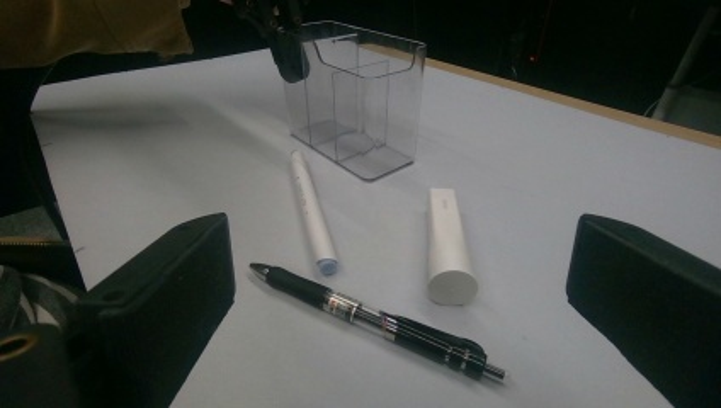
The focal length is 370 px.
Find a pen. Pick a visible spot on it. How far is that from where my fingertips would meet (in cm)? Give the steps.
Where the fingertips would meet: at (389, 225), depth ≈ 11.2 cm
Pen: at (451, 351), depth ≈ 17.0 cm
Forward = object depth − fingertip depth = 17.0 − 11.2 = 5.8 cm
Right of the fingertips ≈ 3.3 cm
Down from the fingertips ≈ 6.1 cm
Distance = √(forward² + right² + down²) = √(5.8² + 3.3² + 6.1²) = 9.0 cm
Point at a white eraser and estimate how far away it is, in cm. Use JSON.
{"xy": [451, 279], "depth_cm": 19.2}
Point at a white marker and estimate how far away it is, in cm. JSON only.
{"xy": [323, 252], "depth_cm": 22.1}
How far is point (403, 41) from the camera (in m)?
0.294
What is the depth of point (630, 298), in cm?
7.4
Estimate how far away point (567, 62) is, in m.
1.793
